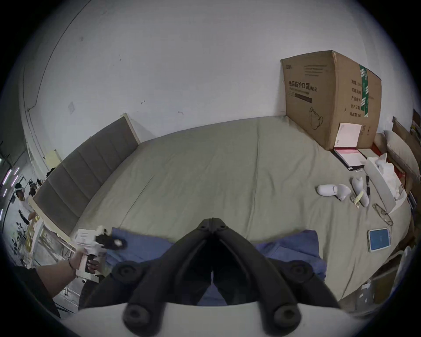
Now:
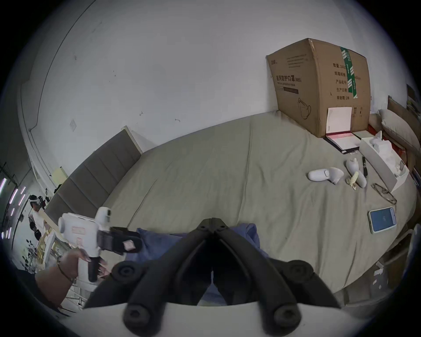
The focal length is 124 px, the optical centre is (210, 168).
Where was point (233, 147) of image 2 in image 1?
[240, 149]
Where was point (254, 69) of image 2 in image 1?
[267, 71]
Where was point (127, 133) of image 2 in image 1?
[126, 120]
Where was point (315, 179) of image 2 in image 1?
[324, 193]
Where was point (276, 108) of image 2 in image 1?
[283, 113]
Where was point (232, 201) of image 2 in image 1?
[239, 210]
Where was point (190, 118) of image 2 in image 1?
[195, 112]
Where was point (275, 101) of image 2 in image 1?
[283, 105]
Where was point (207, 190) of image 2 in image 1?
[212, 194]
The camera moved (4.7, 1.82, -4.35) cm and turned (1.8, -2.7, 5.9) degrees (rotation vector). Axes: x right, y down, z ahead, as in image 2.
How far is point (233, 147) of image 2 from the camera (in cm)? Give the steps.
Same point in image 1: (240, 149)
Lens distortion: small
Corrected for the turn = (240, 149) rotated by (-1.8, 2.7, -5.9) degrees = (244, 149)
Parallax in x = 244 - 233 = 11 px
Pixels from centre = 244 - 210 = 34 px
Depth = (focal length · move right - pixels from centre · move ahead) / parallax = (124 · 4.7 - 34 · (-4.35)) / 11 = (582.8 - (-147.9)) / 11 = 730.7 / 11 = 66.4 cm
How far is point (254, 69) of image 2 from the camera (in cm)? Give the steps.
Same point in image 1: (267, 71)
Lens distortion: too large to triangulate
Estimated depth ≈ 76.1 cm
